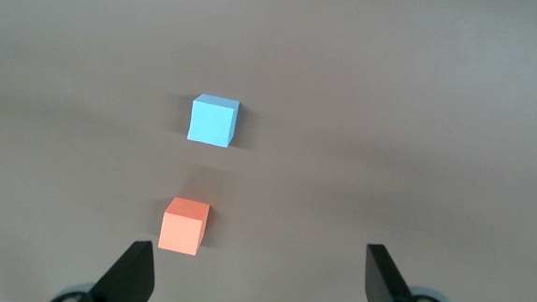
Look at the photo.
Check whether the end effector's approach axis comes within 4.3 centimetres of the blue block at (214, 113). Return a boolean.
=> false
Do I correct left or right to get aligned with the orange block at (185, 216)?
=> left
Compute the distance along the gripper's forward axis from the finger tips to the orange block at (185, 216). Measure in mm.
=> 391 millimetres
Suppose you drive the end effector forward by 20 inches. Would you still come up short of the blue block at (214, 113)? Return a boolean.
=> false
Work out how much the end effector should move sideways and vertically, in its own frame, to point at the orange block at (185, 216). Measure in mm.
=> 144 millimetres to the left / 137 millimetres down
